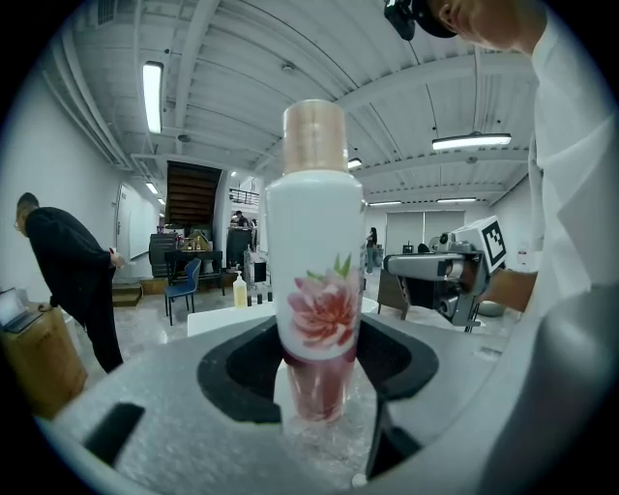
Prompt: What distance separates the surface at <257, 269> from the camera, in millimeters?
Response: 2978mm from the camera.

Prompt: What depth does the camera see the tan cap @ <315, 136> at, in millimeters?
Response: Its depth is about 47mm.

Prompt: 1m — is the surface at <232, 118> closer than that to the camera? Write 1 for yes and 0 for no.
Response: 0

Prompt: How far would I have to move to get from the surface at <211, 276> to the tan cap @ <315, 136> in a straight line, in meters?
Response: Close to 3.137m.

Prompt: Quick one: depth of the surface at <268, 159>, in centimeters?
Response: Somewhere near 262.5cm.

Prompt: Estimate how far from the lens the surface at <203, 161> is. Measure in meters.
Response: Roughly 2.394m from the viewpoint.

